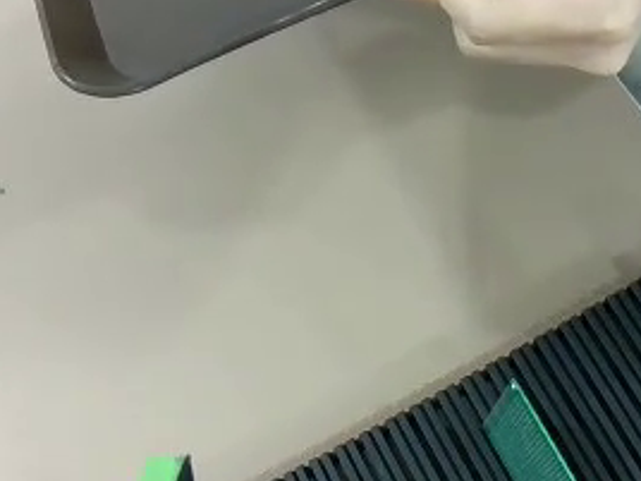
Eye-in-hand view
[request] In this image, is the spot at pixel column 319, row 285 over 130 cm away from the camera?
[reply] Nope.
[request] I need to know which is nearer the camera, the spot at pixel column 419, row 75 or the spot at pixel column 630, row 455.
[reply] The spot at pixel column 630, row 455.
[request] Please identify which of the spot at pixel column 584, row 49 and the spot at pixel column 367, row 326 is nearest the camera.
[reply] The spot at pixel column 584, row 49.
[request] Along the viewing direction, how far away is the spot at pixel column 553, row 175? Roughly is fine.
[reply] Roughly 52 cm.
